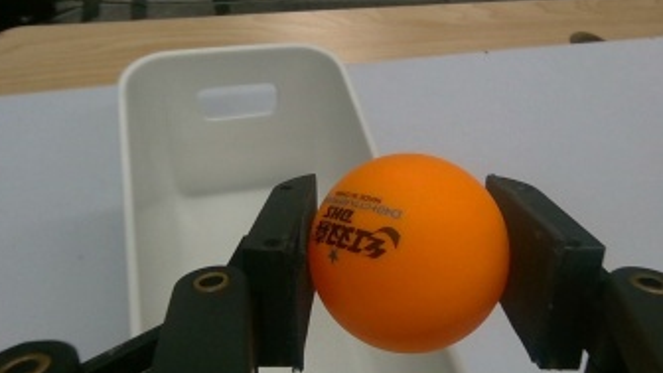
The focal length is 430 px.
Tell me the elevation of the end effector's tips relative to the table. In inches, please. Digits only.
5.6
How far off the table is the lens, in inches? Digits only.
9.3
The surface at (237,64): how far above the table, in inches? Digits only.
3.5
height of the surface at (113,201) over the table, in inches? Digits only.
0.0
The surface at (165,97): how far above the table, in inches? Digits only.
3.0
